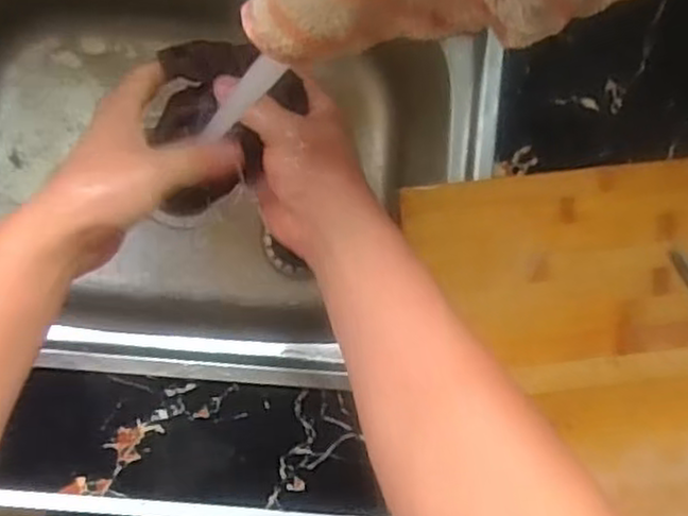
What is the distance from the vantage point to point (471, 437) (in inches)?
14.62

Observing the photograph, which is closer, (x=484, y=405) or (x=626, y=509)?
(x=484, y=405)

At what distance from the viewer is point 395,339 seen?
412 millimetres

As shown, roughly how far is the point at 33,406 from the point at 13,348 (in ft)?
0.999

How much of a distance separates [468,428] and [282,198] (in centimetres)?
17.7

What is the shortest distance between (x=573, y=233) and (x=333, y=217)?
0.225m

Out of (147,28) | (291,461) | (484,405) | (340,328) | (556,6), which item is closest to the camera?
(556,6)

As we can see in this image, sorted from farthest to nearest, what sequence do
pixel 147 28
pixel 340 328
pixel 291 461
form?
pixel 147 28, pixel 291 461, pixel 340 328

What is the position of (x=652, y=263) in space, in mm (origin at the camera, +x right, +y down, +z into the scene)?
(225, 5, 616)

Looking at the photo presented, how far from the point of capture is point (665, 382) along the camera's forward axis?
621mm

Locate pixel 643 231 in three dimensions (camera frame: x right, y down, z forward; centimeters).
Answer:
(21.9, -1.9, 61.6)

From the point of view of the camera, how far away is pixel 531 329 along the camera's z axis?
0.600m

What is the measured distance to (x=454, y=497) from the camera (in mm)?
368

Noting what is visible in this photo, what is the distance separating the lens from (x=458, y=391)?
38.4cm

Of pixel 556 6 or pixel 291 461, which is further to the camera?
pixel 291 461

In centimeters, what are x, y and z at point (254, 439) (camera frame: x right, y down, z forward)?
(-6.9, 13.8, 58.0)

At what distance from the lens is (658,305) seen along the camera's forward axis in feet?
2.024

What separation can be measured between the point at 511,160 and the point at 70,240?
1.163ft

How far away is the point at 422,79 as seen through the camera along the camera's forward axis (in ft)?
2.329

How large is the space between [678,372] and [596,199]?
0.473 ft

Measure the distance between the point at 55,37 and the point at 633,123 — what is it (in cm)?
49.3

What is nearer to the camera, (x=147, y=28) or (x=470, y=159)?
(x=470, y=159)

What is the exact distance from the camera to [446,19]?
0.319 m
